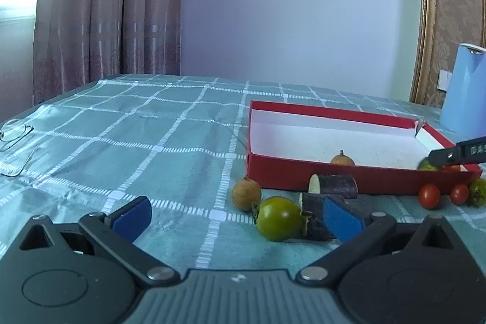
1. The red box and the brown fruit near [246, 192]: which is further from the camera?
The red box.
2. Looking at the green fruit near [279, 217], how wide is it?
Roughly 3.1 cm.
